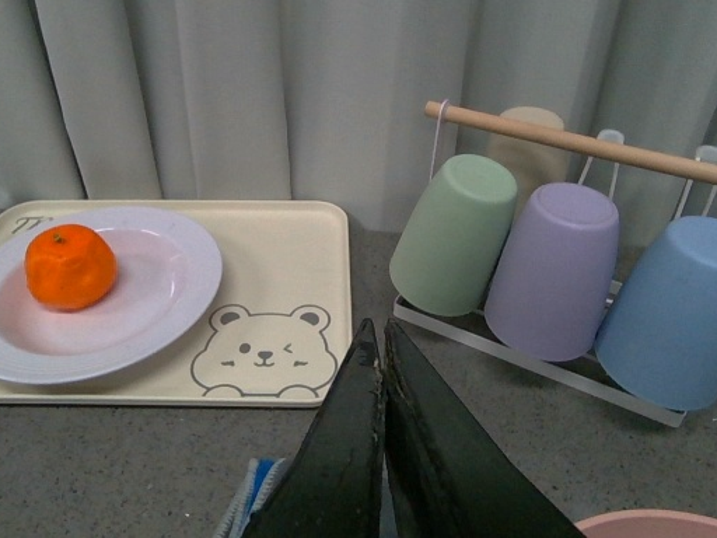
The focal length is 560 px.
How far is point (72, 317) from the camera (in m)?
0.484
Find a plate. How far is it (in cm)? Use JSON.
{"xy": [7, 335], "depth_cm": 44.1}
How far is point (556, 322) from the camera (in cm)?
36.1
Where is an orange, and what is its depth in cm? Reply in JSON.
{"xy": [70, 261], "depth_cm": 46.2}
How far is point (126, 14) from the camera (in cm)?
51.6
